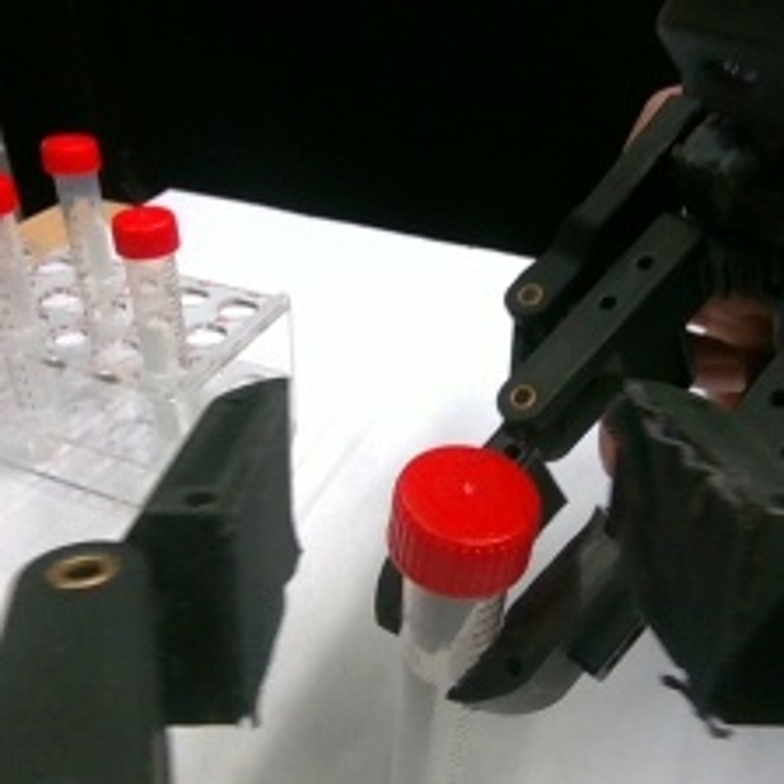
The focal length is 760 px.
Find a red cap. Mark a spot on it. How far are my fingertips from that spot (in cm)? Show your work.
Where the fingertips would meet: at (450, 464), depth ≈ 11.4 cm
Red cap: at (463, 509), depth ≈ 10.6 cm
Ahead = object depth − fingertip depth = 10.6 − 11.4 = -0.8 cm
Right of the fingertips ≈ 0.1 cm
Down from the fingertips ≈ 0.6 cm
Straight-line distance = √(ahead² + right² + down²) = √((-0.8)² + 0.1² + 0.6²) = 1.0 cm
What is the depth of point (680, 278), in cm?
14.6
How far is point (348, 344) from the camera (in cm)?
42.9
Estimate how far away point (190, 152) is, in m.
1.327
